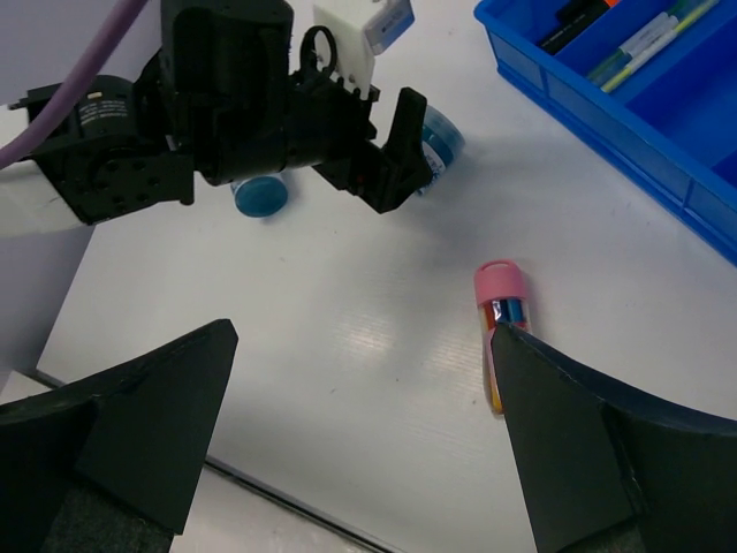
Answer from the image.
Query: From where this photo was taken, how far away is the spot at pixel <226, 498>? Report lengths in m. Format: JSON
Result: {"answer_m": 0.474}
Query: Where along the depth axis is the spot at pixel <108, 236>, counting from the camera? Report lengths in m. Format: JSON
Result: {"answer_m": 0.734}
Query: Depth ordering question: the spot at pixel <435, 252> in front of the spot at pixel <61, 72> relative to the camera? Format: JSON
Result: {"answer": true}
Query: Depth to the spot at pixel <232, 375>, please. Report lengths in m. Format: JSON
Result: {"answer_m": 0.527}
